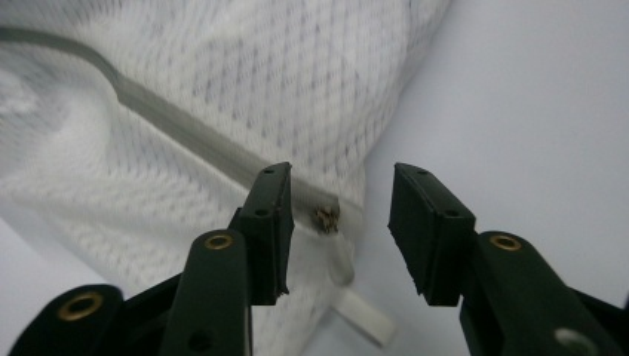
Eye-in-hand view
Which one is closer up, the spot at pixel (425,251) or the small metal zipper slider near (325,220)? the spot at pixel (425,251)
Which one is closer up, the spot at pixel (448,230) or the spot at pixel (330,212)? the spot at pixel (448,230)
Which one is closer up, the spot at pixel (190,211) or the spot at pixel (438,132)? the spot at pixel (190,211)
